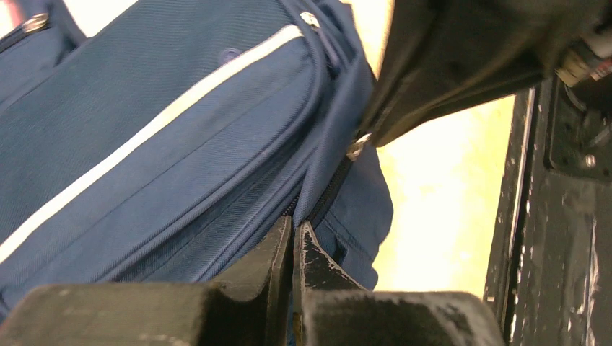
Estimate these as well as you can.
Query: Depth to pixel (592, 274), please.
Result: 290 millimeters
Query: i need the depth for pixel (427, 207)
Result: 312 millimeters
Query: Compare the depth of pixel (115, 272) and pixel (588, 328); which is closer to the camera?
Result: pixel (115, 272)
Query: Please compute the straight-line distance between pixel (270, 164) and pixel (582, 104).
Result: 359 millimeters
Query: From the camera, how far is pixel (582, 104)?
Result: 330 millimeters
